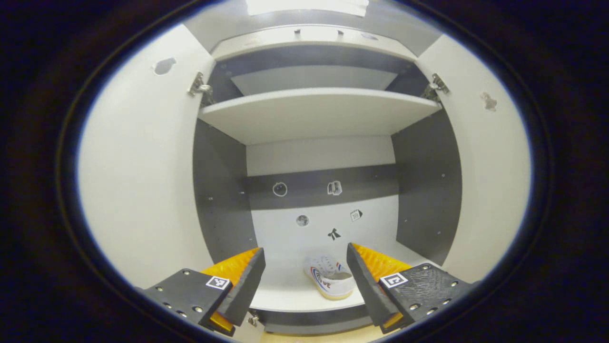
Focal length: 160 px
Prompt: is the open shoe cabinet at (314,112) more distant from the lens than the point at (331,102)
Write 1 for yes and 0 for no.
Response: 1

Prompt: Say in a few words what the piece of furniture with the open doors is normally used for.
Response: Storing things

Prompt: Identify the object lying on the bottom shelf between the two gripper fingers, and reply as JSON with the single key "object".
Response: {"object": "shoe"}

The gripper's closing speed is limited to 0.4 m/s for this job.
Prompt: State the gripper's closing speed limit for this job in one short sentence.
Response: The gripper's closing speed is limited to 0.4 m/s.

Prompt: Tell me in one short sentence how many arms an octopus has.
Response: An octopus has eight arms.

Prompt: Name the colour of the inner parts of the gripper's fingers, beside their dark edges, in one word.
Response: Orange

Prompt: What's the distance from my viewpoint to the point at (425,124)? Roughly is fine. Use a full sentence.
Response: Looking through the camera, the point at (425,124) is about 0.28 m away.

